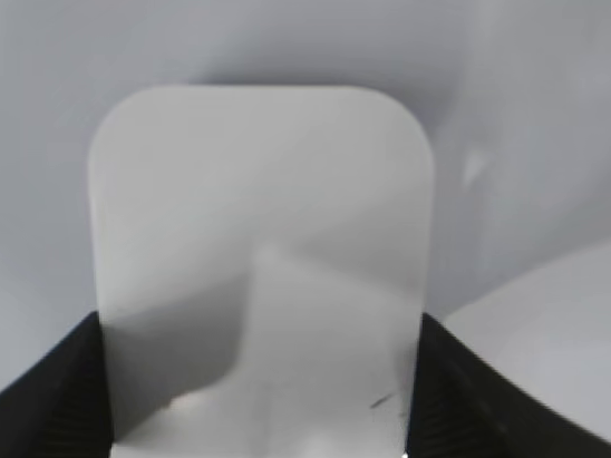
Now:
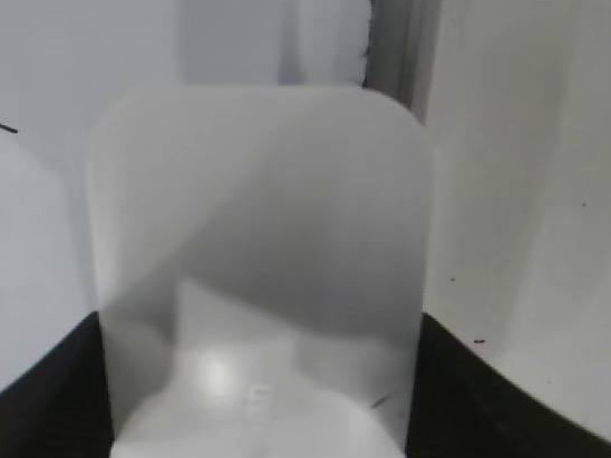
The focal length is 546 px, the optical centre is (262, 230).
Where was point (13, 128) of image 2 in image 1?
out of view
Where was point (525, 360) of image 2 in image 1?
out of view
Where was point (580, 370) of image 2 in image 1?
out of view
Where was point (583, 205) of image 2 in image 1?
out of view
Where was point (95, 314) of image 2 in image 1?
on the gripper
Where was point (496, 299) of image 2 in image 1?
out of view
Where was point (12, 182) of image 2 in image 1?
out of view
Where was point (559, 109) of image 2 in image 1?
out of view
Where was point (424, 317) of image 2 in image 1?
on the gripper
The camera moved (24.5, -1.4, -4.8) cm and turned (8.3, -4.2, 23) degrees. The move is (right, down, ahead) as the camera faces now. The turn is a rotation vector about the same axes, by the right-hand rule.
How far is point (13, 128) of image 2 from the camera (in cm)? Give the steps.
In image 1: out of view, so can't triangulate
Estimated depth ≈ 16.3 cm
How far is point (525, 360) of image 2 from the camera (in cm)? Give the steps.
In image 1: out of view, so can't triangulate
Estimated depth ≈ 18.4 cm
